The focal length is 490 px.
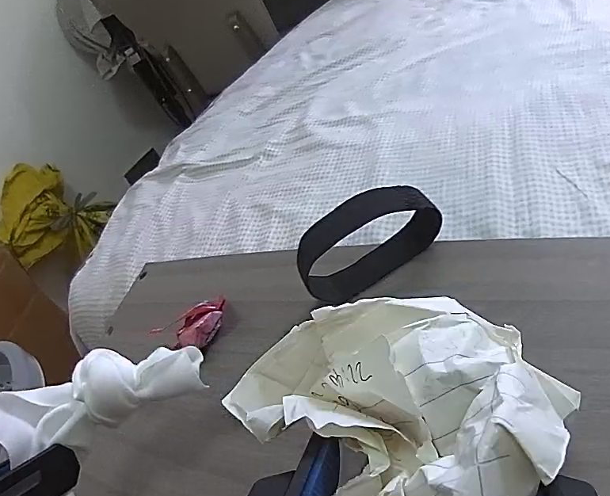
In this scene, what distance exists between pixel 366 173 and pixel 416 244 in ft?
0.865

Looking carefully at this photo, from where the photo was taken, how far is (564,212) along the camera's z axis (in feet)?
1.067

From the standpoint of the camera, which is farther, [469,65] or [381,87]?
[381,87]

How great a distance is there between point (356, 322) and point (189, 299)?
192mm

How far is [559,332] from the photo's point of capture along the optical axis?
0.522 feet

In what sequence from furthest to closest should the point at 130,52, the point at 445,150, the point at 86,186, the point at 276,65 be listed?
1. the point at 86,186
2. the point at 130,52
3. the point at 276,65
4. the point at 445,150

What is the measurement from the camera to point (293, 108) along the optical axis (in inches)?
27.63

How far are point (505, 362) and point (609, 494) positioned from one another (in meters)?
0.070

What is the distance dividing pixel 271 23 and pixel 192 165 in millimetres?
669

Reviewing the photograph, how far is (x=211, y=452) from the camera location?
20.0cm

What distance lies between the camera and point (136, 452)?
0.224 meters

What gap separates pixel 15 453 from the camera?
162 millimetres

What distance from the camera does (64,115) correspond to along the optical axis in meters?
1.463

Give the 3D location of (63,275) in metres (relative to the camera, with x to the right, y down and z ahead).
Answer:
(-0.774, 0.059, 1.412)

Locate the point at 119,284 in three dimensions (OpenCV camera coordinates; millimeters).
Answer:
(-232, 38, 572)

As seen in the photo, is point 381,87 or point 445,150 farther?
point 381,87

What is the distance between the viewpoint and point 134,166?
5.610 feet

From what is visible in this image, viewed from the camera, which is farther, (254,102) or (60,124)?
(60,124)

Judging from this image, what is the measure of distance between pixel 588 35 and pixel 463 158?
1.047 ft

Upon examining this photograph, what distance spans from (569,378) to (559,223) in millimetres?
210

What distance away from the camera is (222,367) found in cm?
23.5

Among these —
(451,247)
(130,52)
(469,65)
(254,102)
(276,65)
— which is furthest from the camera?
(130,52)

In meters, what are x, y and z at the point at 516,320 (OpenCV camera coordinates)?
(0.081, 0.027, 0.172)
